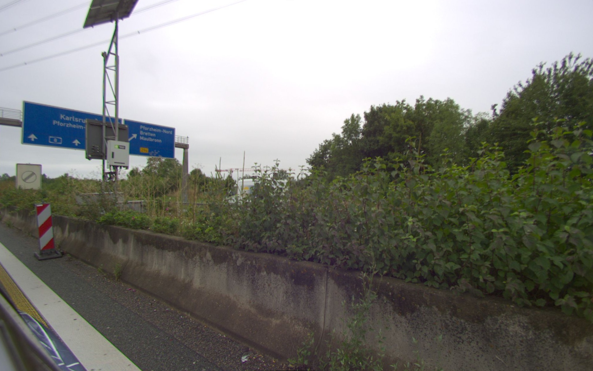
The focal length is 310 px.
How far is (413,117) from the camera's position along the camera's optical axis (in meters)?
31.6

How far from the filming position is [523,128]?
23.7m

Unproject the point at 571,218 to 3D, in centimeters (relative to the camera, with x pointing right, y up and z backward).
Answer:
(165, -19, -182)

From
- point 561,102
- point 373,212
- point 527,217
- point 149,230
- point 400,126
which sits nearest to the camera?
point 527,217

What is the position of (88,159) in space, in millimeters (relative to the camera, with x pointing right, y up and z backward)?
(-5813, 700, -8801)

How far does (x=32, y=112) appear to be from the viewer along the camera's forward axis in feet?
103

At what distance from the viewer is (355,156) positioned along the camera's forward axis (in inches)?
1437

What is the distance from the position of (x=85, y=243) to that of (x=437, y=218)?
23.2ft

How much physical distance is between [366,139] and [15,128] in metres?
36.8

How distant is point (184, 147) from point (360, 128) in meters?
25.0

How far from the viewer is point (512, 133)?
24618 millimetres

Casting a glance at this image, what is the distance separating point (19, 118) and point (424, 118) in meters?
40.4

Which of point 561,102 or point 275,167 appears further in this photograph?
point 561,102

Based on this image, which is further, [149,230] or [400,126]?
[400,126]

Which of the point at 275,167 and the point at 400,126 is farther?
the point at 400,126

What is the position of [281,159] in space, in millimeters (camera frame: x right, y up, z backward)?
(-130, 295, -3835)

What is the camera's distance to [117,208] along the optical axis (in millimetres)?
6876

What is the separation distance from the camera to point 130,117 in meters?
38.5

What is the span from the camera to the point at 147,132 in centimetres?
4012

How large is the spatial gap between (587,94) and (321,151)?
2800 cm

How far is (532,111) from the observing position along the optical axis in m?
22.1

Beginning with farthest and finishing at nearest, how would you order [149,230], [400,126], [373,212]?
[400,126], [149,230], [373,212]

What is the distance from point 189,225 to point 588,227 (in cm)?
456
